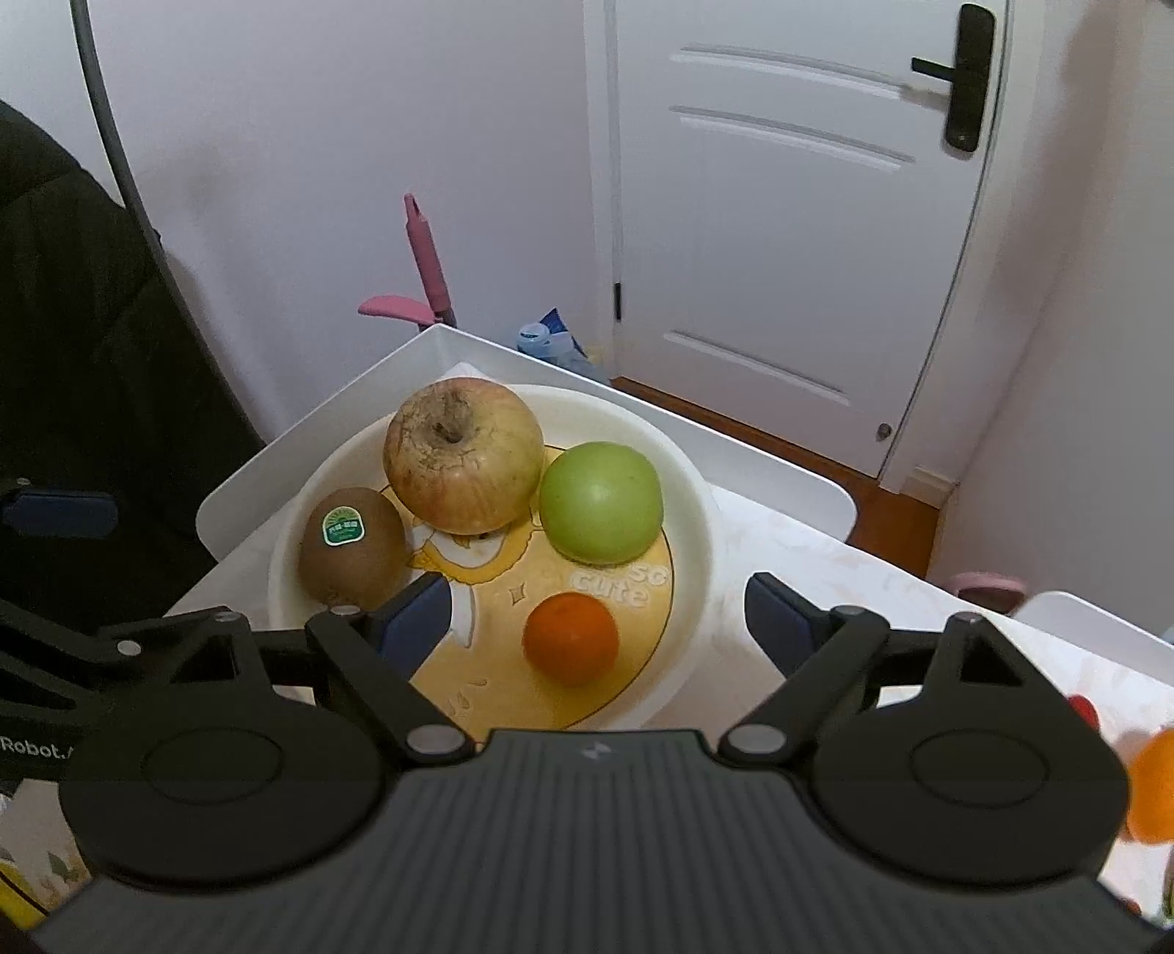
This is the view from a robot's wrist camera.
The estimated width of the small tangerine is 35 millimetres.
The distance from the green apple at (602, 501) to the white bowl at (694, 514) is 44 millimetres.
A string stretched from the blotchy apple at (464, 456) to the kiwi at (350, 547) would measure 62 millimetres.
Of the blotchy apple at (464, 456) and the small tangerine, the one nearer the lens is the small tangerine.
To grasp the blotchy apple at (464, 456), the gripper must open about 71 millimetres.
